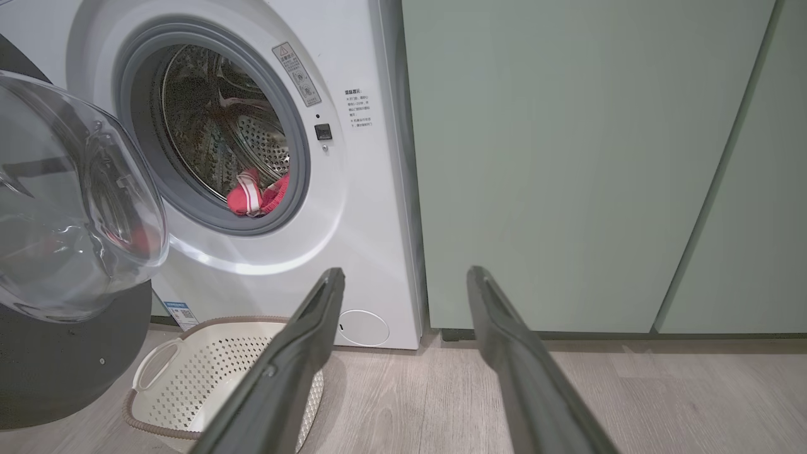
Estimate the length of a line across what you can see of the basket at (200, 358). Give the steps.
Real size ≈ 25.0 cm
Edge pixels: (145, 431), (233, 317)
Size in the image = √((233 - 145)² + (431 - 317)²) = 144 px
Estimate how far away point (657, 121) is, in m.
0.403
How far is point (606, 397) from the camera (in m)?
0.593
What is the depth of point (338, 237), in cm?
55.6
